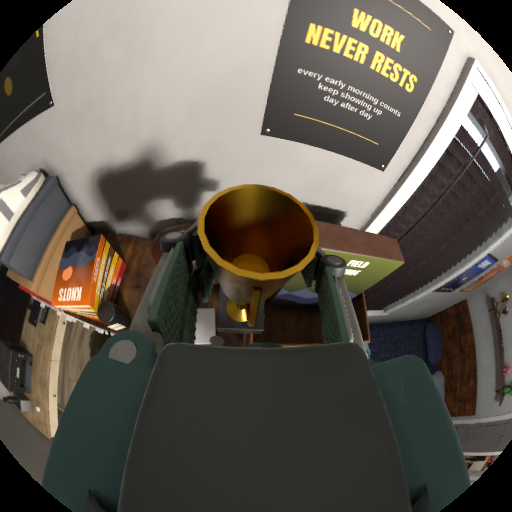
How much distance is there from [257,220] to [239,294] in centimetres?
6.7

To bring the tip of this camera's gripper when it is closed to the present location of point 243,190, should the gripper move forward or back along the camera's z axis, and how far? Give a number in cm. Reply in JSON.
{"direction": "back", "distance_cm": 3.1}

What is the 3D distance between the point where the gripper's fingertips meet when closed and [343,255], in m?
0.18

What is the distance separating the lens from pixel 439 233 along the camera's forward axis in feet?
1.74

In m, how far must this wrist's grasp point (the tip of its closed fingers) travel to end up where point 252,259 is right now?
0.02

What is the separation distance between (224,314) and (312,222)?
21.6 centimetres

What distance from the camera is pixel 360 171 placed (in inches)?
13.91

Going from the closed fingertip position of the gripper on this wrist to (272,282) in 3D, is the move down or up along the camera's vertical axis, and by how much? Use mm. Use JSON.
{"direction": "down", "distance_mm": 25}

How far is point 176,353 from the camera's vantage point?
0.02 metres

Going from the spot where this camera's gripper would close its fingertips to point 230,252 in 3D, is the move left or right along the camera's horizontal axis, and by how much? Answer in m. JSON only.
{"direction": "left", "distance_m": 0.024}

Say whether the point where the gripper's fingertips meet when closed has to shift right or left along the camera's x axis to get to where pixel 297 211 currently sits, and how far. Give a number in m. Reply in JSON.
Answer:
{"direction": "right", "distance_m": 0.033}

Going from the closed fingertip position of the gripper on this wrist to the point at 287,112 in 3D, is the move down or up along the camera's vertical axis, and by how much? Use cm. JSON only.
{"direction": "up", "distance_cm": 24.4}

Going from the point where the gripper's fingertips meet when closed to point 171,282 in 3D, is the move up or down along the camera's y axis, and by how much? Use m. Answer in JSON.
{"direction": "down", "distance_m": 0.021}

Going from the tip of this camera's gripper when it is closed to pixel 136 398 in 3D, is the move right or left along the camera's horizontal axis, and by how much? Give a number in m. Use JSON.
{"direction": "left", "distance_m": 0.028}

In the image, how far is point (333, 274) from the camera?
0.395 feet

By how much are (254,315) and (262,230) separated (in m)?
0.08

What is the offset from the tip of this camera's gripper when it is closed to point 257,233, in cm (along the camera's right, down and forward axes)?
(0.2, -1.2, 0.2)

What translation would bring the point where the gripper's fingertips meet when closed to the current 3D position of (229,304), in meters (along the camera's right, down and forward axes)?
(-0.042, 0.087, 0.119)

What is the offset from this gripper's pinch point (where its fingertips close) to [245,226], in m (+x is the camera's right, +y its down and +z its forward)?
(-0.009, -0.018, -0.004)

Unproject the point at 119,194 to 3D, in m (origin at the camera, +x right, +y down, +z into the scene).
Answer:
(-0.397, -0.179, 0.432)
